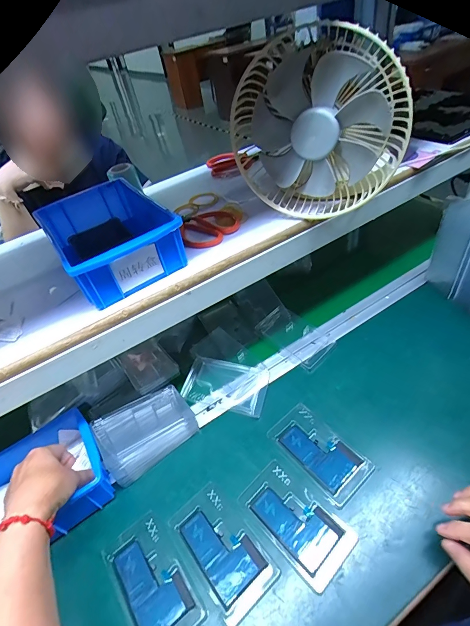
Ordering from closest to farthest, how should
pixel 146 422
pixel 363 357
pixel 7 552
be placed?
pixel 7 552
pixel 146 422
pixel 363 357

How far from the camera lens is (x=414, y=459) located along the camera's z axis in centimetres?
43.3

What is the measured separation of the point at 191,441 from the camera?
0.50 m

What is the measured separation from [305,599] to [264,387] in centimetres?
25.8

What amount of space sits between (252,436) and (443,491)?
24.1 centimetres

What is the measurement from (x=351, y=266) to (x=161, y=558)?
0.90m

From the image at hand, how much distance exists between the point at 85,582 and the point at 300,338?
1.444ft

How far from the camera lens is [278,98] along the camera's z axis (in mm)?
375

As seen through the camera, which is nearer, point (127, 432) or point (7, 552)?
point (7, 552)

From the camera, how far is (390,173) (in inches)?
14.89

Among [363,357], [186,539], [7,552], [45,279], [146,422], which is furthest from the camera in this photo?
[363,357]

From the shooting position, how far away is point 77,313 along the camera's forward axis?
1.287 feet

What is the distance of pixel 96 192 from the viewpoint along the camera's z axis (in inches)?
19.18

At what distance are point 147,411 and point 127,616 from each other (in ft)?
0.74

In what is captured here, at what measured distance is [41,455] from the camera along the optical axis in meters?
0.40

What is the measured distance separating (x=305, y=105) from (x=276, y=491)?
456mm

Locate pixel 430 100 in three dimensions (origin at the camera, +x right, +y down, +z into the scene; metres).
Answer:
(0.393, -0.429, 0.677)

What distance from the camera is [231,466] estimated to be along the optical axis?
0.46 meters

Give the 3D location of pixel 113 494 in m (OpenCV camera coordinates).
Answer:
(-0.163, 0.243, 0.449)

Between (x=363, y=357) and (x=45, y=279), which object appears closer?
(x=45, y=279)

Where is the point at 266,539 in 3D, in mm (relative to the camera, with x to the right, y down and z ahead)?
(37, 264, 390)

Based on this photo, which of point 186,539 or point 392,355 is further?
point 392,355

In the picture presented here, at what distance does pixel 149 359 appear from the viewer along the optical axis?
1.898 ft
